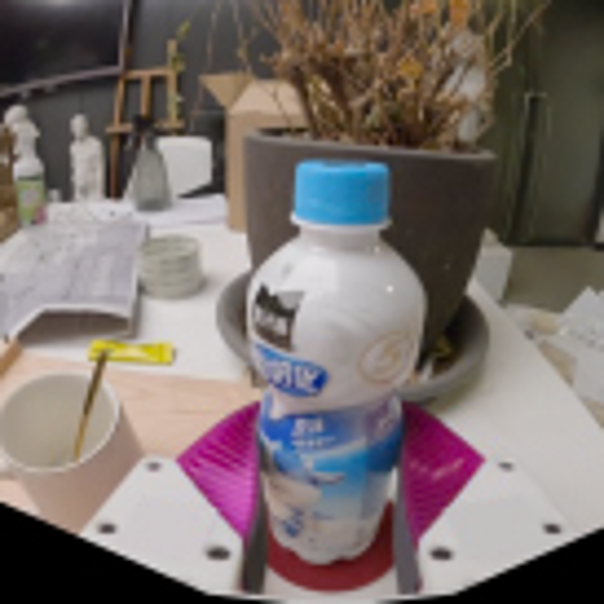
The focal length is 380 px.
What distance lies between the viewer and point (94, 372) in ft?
0.66

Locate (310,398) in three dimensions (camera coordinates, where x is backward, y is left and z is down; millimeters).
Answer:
(-108, -2, 28)

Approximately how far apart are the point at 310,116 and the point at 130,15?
231.1cm

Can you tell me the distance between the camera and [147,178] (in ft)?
2.40

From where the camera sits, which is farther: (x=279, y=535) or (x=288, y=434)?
(x=279, y=535)

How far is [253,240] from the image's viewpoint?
1.072ft

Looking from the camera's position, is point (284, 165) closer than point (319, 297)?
No

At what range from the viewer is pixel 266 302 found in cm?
10.4

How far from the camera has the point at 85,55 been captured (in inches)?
68.63

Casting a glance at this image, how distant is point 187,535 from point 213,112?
6.408ft

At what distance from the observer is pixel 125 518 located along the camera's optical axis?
76 mm

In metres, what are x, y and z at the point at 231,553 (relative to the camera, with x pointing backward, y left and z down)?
(-0.070, 0.016, 0.056)

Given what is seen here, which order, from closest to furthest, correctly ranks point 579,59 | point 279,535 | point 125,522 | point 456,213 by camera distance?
point 125,522 < point 279,535 < point 456,213 < point 579,59

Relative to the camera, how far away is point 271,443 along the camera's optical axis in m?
0.13

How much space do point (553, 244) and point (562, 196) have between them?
46.3 centimetres

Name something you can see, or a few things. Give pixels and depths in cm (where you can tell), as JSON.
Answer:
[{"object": "crumpled clear plastic bag", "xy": [50, 279]}, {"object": "small plastic bottle", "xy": [328, 363], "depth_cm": 10.0}, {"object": "light blue cap", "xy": [341, 196], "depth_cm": 9.5}, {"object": "dark pot", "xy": [416, 209], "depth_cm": 24.4}, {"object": "white cup", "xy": [55, 429], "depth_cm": 20.8}]

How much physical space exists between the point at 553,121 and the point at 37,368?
3.46m

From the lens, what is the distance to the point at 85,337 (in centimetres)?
37.1
